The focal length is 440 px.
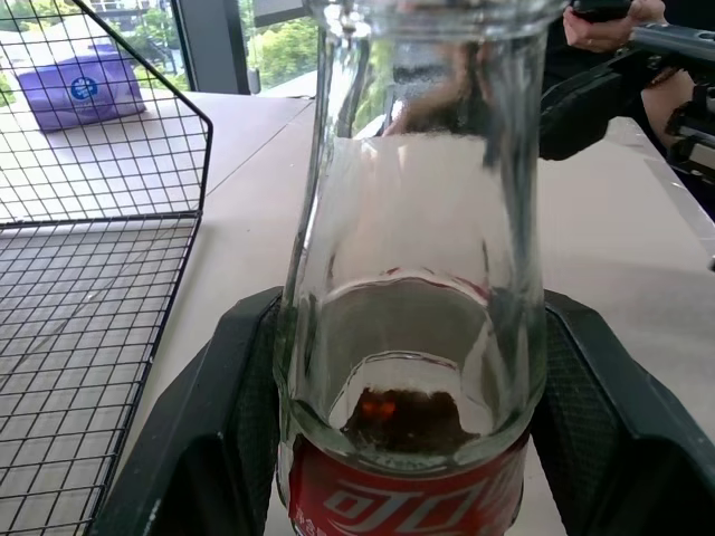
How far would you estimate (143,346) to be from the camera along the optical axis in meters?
0.227

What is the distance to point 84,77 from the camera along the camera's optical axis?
47.6 centimetres

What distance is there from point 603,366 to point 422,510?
34mm

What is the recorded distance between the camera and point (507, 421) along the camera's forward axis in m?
0.067

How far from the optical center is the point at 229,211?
0.340 metres

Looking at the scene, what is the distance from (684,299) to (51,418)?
0.326 meters

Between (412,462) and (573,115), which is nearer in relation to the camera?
(412,462)

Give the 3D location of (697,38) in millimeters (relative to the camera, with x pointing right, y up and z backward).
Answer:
(127, 86, -163)

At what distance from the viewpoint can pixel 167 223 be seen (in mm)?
326

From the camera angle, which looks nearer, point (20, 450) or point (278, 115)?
point (20, 450)

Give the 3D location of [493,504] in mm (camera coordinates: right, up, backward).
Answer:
(21, -37, -69)

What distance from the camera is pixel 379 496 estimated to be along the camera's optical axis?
6.4 centimetres

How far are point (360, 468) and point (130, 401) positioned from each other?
174 mm

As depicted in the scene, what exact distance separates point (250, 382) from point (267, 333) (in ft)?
0.033

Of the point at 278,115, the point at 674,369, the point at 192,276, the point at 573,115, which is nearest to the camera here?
the point at 573,115

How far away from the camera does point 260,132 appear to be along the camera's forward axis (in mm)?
480

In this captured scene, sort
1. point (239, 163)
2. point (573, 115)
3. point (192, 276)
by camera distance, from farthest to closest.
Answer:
point (239, 163) → point (192, 276) → point (573, 115)

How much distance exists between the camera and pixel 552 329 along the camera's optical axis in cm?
7.4

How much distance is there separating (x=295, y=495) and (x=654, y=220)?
343 millimetres

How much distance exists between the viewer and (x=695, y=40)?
0.535 feet

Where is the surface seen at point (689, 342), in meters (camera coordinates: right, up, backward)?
(0.167, -0.037, -0.219)

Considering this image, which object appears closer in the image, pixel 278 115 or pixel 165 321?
pixel 165 321
